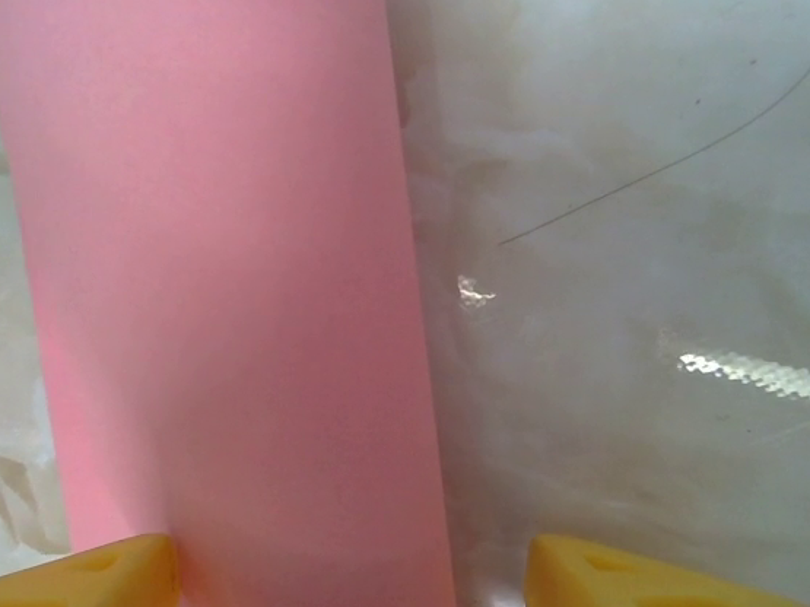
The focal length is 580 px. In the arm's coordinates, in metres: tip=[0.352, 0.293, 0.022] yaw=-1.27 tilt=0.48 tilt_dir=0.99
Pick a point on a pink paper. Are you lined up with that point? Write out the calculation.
Pink paper: at (200, 134)
Where the gripper would land: (359, 553)
Gap right in the image ≈ -0.026 m
Gap up in the image ≈ 0.070 m
Image right, in the arm's axes = (cos(yaw), sin(yaw)) = (cos(-1.27), sin(-1.27)) = (0.296, -0.955)
Image up, in the arm's axes = (-sin(yaw), cos(yaw)) = (0.955, 0.296)
Move = gap right * image right + gap up * image up = -0.026 * (0.296, -0.955) + 0.070 * (0.955, 0.296) = (0.059, 0.046) m
New position = tip + move = (0.352, 0.293) + (0.059, 0.046) = (0.411, 0.339) m
Length of the move = sqrt(0.059^2 + 0.046^2) = 0.075 m
Lined up (within 0.02 m)? 0.075 >= 0.02, so no
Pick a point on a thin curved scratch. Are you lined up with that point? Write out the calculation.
Thin curved scratch: at (772, 108)
Where the gripper would land: (359, 553)
Gap right in the image ≈ 0.058 m
Gap up in the image ≈ 0.068 m
Image right, in the arm's axes = (cos(yaw), sin(yaw)) = (cos(-1.27), sin(-1.27)) = (0.296, -0.955)
Image up, in the arm's axes = (-sin(yaw), cos(yaw)) = (0.955, 0.296)
Move = gap right * image right + gap up * image up = 0.058 * (0.296, -0.955) + 0.068 * (0.955, 0.296) = (0.082, -0.035) m
New position = tip + move = (0.352, 0.293) + (0.082, -0.035) = (0.434, 0.258) m
Length of the move = sqrt(0.082^2 + (-0.035)^2) = 0.089 m
Lined up (within 0.02 m)? 0.089 >= 0.02, so no
